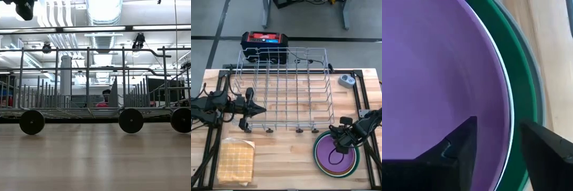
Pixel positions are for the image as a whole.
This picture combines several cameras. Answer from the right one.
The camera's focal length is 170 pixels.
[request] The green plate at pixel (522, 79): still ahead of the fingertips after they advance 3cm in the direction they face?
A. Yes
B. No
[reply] B
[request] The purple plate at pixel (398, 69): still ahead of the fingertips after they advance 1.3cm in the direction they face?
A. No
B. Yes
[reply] B
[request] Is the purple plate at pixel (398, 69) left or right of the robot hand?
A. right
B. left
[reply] B
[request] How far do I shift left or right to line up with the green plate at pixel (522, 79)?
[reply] 0.013m to the right
